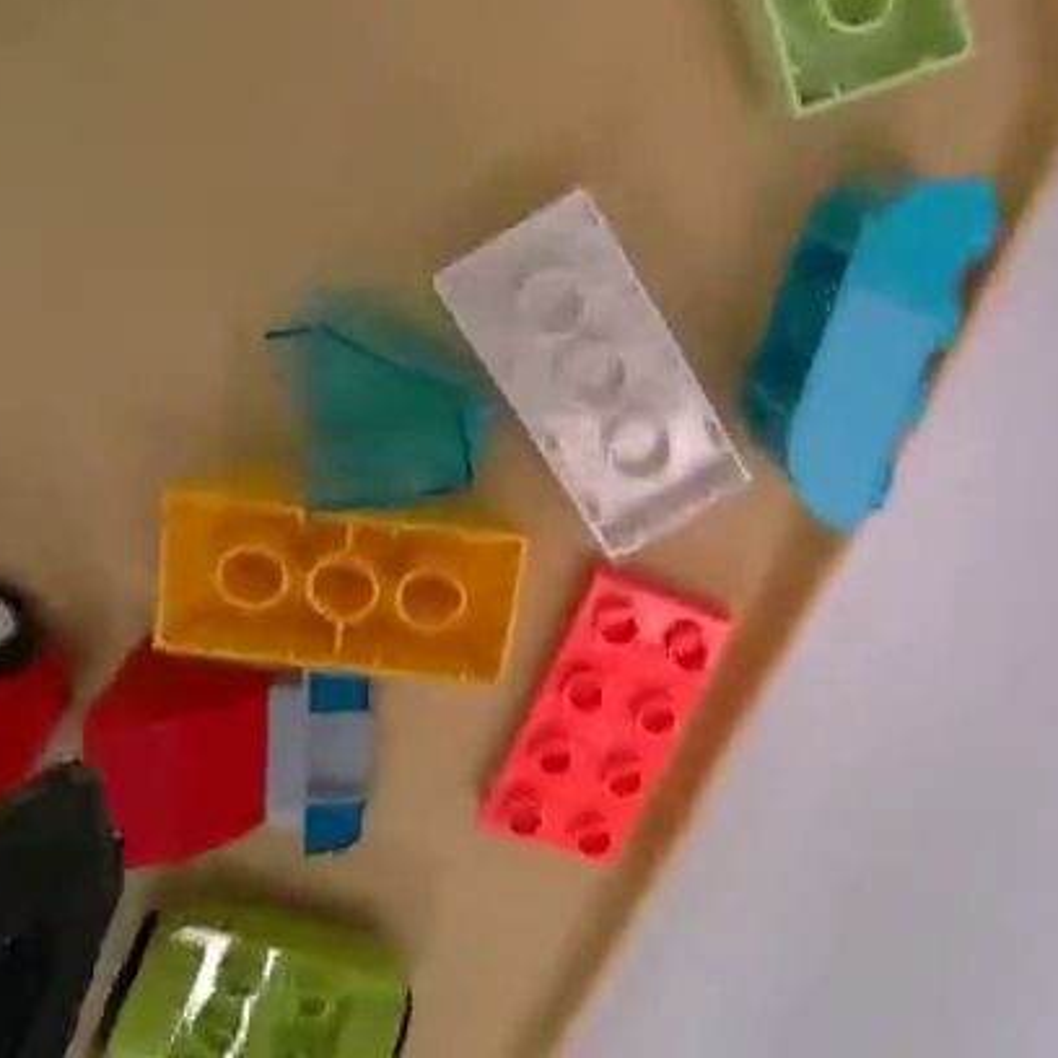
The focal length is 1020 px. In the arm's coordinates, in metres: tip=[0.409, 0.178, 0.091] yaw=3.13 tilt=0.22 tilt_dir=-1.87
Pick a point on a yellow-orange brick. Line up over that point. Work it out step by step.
Yellow-orange brick: pixel (340, 584)
Spot straight below the gripper: (571, 497)
Gap right in the image ≈ -0.043 m
Gap up in the image ≈ -0.012 m
Image right, in the arm's axes = (cos(yaw), sin(yaw)) = (cos(3.13), sin(3.13)) = (-1.000, 0.012)
Image up, in the arm's axes = (-sin(yaw), cos(yaw)) = (-0.012, -1.000)
Move = gap right × image right + gap up × image up = -0.043 × (-1.000, 0.012) + (-0.012) × (-0.012, -1.000) = (0.043, 0.011) m
Target = tip + move = (0.409, 0.178) + (0.043, 0.011) = (0.452, 0.189) m
Length of the move = √(0.043² + 0.011²) = 0.044 m
Lined up to begin with (within 0.02 m)? 0.044 ≥ 0.02, so no
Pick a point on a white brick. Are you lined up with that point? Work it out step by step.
White brick: pixel (592, 372)
Spot straight below the gripper: (571, 497)
Gap right in the image ≈ 0.004 m
Gap up in the image ≈ 0.025 m
Image right, in the arm's axes = (cos(yaw), sin(yaw)) = (cos(3.13), sin(3.13)) = (-1.000, 0.012)
Image up, in the arm's axes = (-sin(yaw), cos(yaw)) = (-0.012, -1.000)
Move = gap right × image right + gap up × image up = 0.004 × (-1.000, 0.012) + 0.025 × (-0.012, -1.000) = (-0.004, -0.025) m
Target = tip + move = (0.409, 0.178) + (-0.004, -0.025) = (0.405, 0.153) m
Length of the move = √((-0.004)² + (-0.025)²) = 0.025 m
Lined up (within 0.02 m)? 0.025 ≥ 0.02, so no
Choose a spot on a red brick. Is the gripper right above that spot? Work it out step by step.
Red brick: pixel (602, 714)
Spot straight below the gripper: (571, 497)
Gap right in the image ≈ 0.007 m
Gap up in the image ≈ -0.048 m
Image right, in the arm's axes = (cos(yaw), sin(yaw)) = (cos(3.13), sin(3.13)) = (-1.000, 0.012)
Image up, in the arm's axes = (-sin(yaw), cos(yaw)) = (-0.012, -1.000)
Move = gap right × image right + gap up × image up = 0.007 × (-1.000, 0.012) + (-0.048) × (-0.012, -1.000) = (-0.006, 0.048) m
Target = tip + move = (0.409, 0.178) + (-0.006, 0.048) = (0.403, 0.226) m
Length of the move = √((-0.006)² + 0.048²) = 0.048 m
Lined up (within 0.02 m)? 0.048 ≥ 0.02, so no
